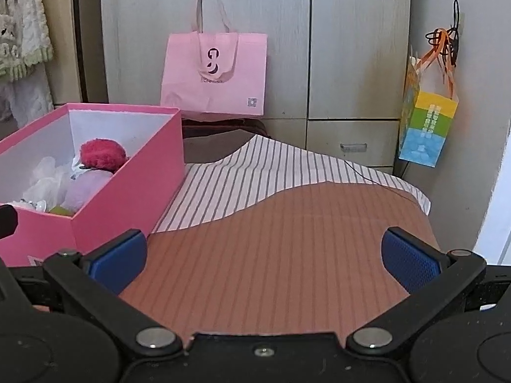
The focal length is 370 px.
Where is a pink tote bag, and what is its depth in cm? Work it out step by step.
Pixel: (215, 73)
Edge pixels: (166, 50), (266, 56)
Apparent size = √((266 − 166)² + (56 − 50)²) = 100 px
True size ≈ 30.8 cm
Distance from the camera = focal length × true size ÷ apparent size = 370 × 30.8 ÷ 100 = 114.0 cm
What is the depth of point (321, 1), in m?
1.11
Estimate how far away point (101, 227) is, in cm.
29.6
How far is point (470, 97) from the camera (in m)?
0.76
